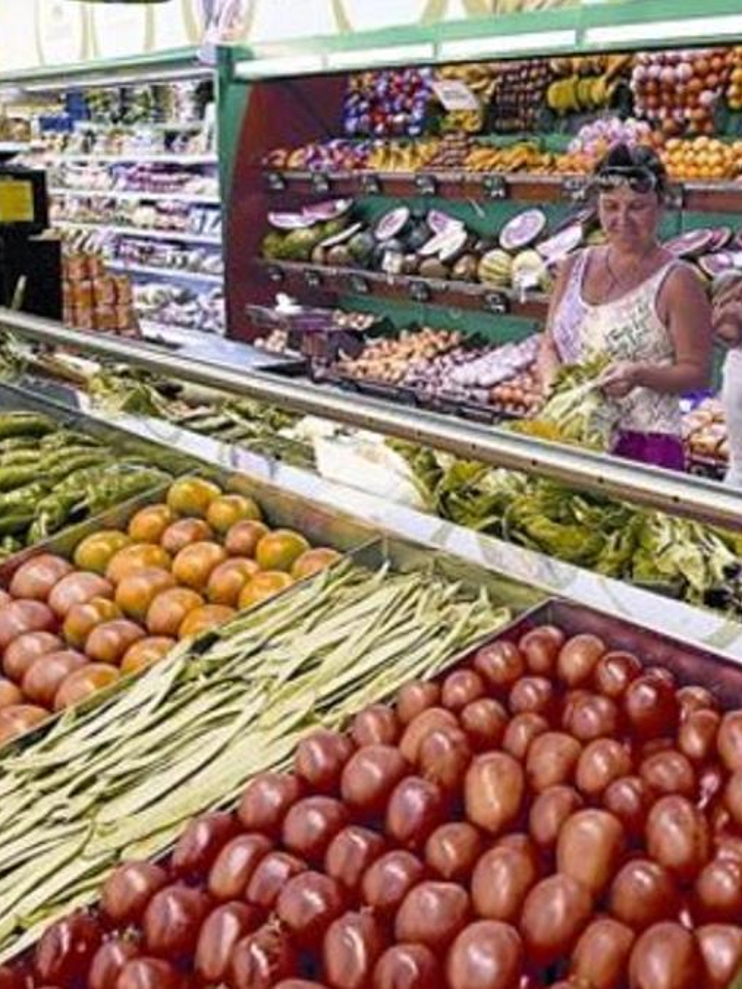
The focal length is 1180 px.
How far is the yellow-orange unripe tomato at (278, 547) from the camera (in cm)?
226.6
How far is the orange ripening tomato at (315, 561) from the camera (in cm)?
219.9
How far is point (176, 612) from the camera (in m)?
2.146
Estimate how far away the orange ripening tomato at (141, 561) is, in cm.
230.1
